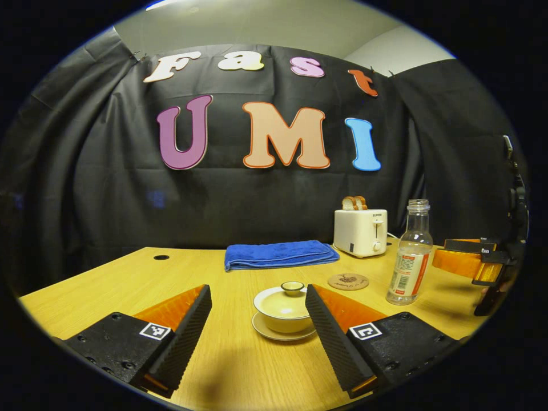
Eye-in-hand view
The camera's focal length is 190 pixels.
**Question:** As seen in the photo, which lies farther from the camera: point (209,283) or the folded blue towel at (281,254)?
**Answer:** folded blue towel at (281,254)

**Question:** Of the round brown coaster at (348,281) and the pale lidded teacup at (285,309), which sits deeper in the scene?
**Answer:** round brown coaster

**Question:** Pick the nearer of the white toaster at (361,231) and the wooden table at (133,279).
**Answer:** wooden table

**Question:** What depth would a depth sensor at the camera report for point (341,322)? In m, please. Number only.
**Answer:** 0.079

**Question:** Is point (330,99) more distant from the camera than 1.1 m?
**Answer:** No.

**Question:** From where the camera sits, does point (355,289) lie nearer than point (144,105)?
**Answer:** Yes.

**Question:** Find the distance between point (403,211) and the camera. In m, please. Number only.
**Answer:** 0.796

